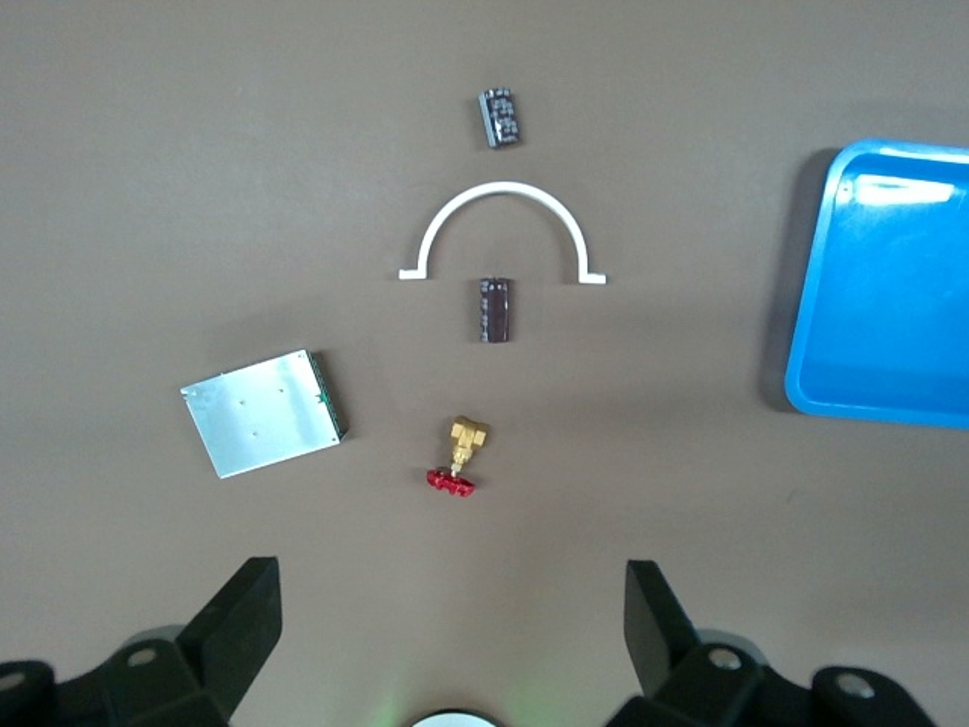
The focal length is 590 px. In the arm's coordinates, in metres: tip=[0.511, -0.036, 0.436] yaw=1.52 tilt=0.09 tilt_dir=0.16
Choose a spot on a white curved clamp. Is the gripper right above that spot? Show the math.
White curved clamp: at (495, 188)
Spot straight below the gripper: (471, 357)
Gap right in the picture ~ 0.027 m
Gap up in the picture ~ 0.163 m
Picture right, in the arm's axes = (cos(yaw), sin(yaw)) = (cos(1.52), sin(1.52)) = (0.051, 0.999)
Picture up, in the arm's axes = (-sin(yaw), cos(yaw)) = (-0.999, 0.051)
Move = gap right * picture right + gap up * picture up = 0.027 * (0.051, 0.999) + 0.163 * (-0.999, 0.051) = (-0.161, 0.035) m
Goal = tip + move = (0.511, -0.036) + (-0.161, 0.035) = (0.350, -0.001) m
Length of the move = sqrt((-0.161)**2 + 0.035**2) = 0.165 m
Lined up (within 0.02 m)? 0.165 >= 0.02, so no
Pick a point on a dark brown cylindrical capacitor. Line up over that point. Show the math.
Dark brown cylindrical capacitor: at (492, 287)
Spot straight below the gripper: (471, 357)
Gap right in the picture ~ 0.022 m
Gap up in the picture ~ 0.071 m
Picture right, in the arm's axes = (cos(yaw), sin(yaw)) = (cos(1.52), sin(1.52)) = (0.051, 0.999)
Picture up, in the arm's axes = (-sin(yaw), cos(yaw)) = (-0.999, 0.051)
Move = gap right * picture right + gap up * picture up = 0.022 * (0.051, 0.999) + 0.071 * (-0.999, 0.051) = (-0.070, 0.026) m
Goal = tip + move = (0.511, -0.036) + (-0.070, 0.026) = (0.441, -0.010) m
Length of the move = sqrt((-0.070)**2 + 0.026**2) = 0.075 m
Already lined up (within 0.02 m)? 0.075 >= 0.02, so no
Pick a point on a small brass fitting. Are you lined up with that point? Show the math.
Small brass fitting: at (470, 432)
Spot straight below the gripper: (471, 357)
Gap right in the picture ~ -0.003 m
Gap up in the picture ~ -0.074 m
Picture right, in the arm's axes = (cos(yaw), sin(yaw)) = (cos(1.52), sin(1.52)) = (0.051, 0.999)
Picture up, in the arm's axes = (-sin(yaw), cos(yaw)) = (-0.999, 0.051)
Move = gap right * picture right + gap up * picture up = -0.003 * (0.051, 0.999) + (-0.074) * (-0.999, 0.051) = (0.074, -0.007) m
Goal = tip + move = (0.511, -0.036) + (0.074, -0.007) = (0.585, -0.043) m
Length of the move = sqrt(0.074**2 + (-0.007)**2) = 0.074 m
Lined up (within 0.02 m)? 0.074 >= 0.02, so no
